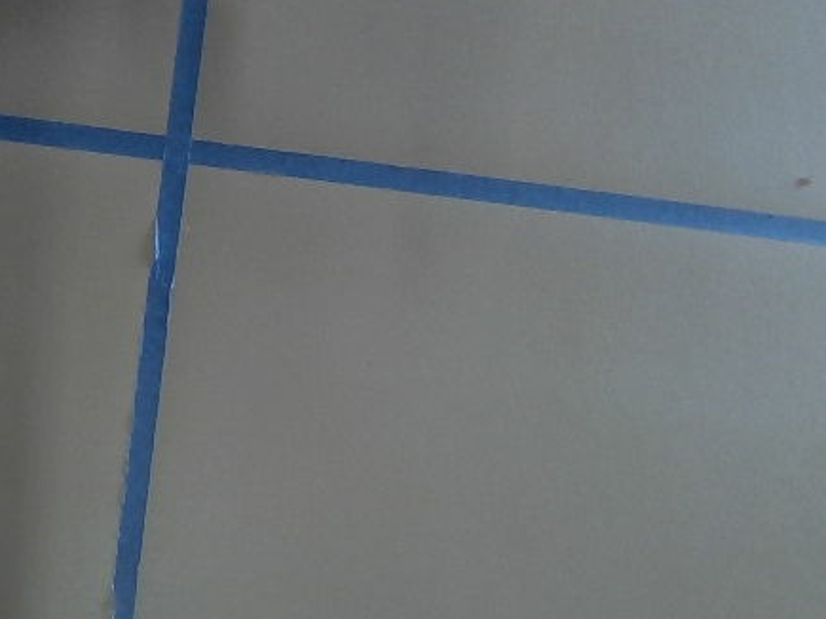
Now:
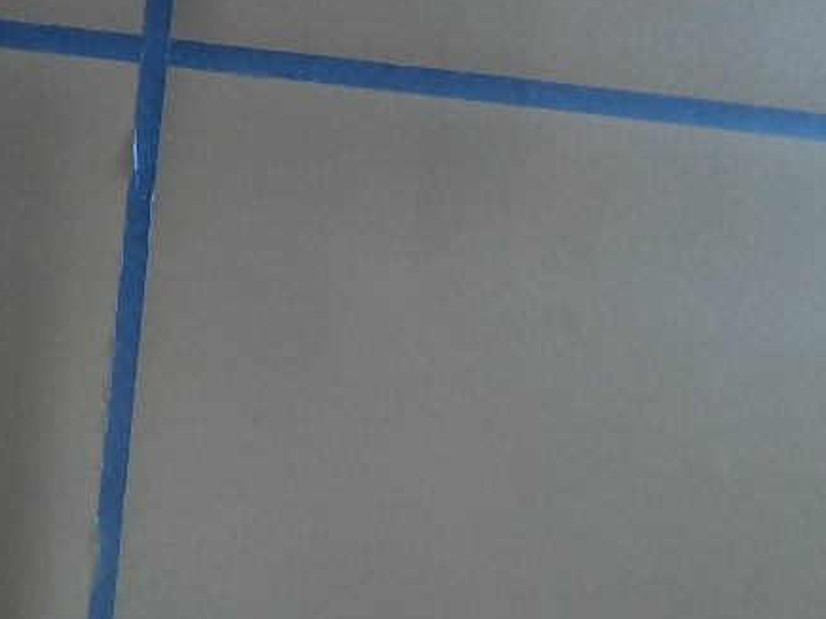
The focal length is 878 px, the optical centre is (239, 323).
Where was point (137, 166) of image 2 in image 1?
[158, 255]
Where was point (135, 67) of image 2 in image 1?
[159, 165]
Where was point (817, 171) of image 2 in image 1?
[784, 269]
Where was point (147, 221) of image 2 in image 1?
[166, 306]
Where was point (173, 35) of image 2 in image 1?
[195, 136]
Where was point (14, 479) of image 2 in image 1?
[35, 547]
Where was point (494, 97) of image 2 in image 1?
[489, 197]
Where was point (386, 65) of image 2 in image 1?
[390, 167]
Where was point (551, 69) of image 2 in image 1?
[541, 172]
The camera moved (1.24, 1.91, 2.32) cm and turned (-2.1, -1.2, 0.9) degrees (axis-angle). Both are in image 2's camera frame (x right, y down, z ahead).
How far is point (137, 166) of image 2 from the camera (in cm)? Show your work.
Same point in image 1: (158, 255)
Lens distortion: small
With the camera's turn undone = (158, 255) rotated by (2.1, 1.2, -0.9) degrees = (175, 224)
Disparity in y = 224 - 166 = 58 px
Pixels from centre = 224 - 323 = -99 px
Depth = (focal length · move down - pixels from centre · move ahead) / disparity = (878 · 1.91 - (-99) · 2.32) / 58 = (1676.98 - (-229.68)) / 58 = 1906.66 / 58 = 32.9 cm
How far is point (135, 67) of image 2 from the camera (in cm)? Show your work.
Same point in image 1: (159, 165)
Lens distortion: small
With the camera's turn undone = (159, 165) rotated by (2.1, 1.2, -0.9) degrees = (174, 133)
Disparity in y = 133 - 67 = 66 px
Pixels from centre = 133 - 323 = -190 px
Depth = (focal length · move down - pixels from centre · move ahead) / disparity = (878 · 1.91 - (-190) · 2.32) / 66 = (1676.98 - (-440.8)) / 66 = 2117.78 / 66 = 32.1 cm
